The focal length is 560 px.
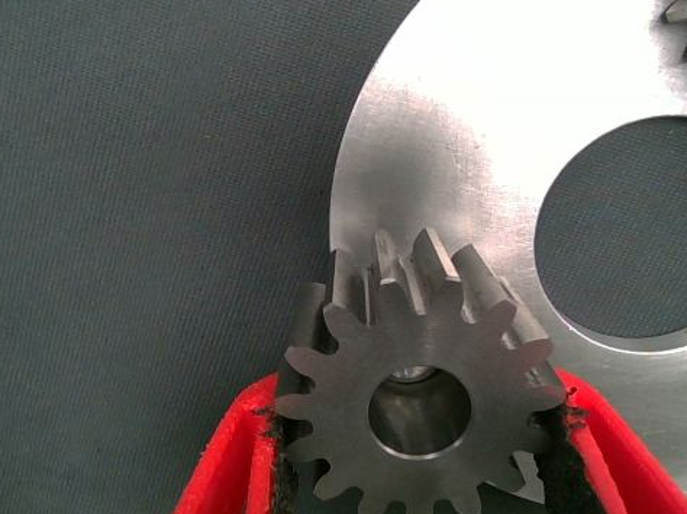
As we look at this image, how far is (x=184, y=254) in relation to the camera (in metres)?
0.12

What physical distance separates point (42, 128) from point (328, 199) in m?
0.06

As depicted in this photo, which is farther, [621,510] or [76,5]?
[76,5]

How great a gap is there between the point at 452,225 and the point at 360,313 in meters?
0.04

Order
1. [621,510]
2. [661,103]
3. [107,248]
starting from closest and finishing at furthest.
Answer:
[621,510]
[661,103]
[107,248]

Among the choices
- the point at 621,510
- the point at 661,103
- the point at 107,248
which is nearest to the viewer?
the point at 621,510

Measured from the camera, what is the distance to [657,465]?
0.07 meters

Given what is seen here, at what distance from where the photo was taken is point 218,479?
0.07m

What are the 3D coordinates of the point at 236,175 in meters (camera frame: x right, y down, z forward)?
(-0.021, -0.016, 0.111)

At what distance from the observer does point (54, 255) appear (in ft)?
0.39

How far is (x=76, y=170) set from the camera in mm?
113

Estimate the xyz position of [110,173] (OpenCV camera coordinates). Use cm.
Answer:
(-4.6, -1.7, 11.2)

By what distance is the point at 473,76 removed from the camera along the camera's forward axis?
9.7cm

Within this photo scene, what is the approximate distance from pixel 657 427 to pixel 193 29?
120 millimetres

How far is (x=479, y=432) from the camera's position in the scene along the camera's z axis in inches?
3.17

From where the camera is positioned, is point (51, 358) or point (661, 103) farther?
point (51, 358)

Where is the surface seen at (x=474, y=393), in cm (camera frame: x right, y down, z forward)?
(1.8, 1.9, 7.8)

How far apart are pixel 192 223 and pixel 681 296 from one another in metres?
0.10

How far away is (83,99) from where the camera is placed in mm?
108

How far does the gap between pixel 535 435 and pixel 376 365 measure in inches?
1.05

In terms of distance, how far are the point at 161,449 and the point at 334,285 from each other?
0.07 metres

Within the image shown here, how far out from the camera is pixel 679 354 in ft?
0.35
